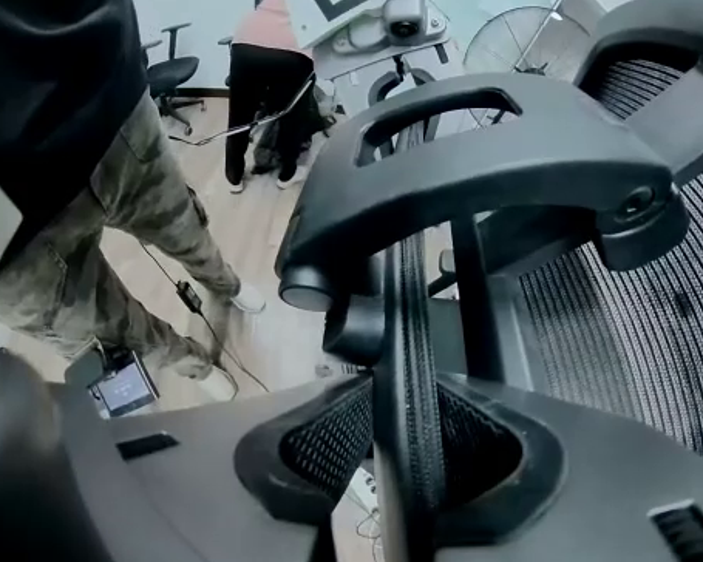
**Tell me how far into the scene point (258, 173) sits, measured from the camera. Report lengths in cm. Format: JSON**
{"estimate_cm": 136.5}

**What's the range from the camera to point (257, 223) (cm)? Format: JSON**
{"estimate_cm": 122.3}

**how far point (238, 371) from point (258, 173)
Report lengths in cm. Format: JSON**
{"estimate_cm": 111.8}

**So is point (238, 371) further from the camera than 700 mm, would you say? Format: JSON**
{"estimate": true}

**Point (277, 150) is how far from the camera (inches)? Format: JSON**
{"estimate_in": 51.9}

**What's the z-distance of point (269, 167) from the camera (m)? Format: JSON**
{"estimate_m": 1.386}

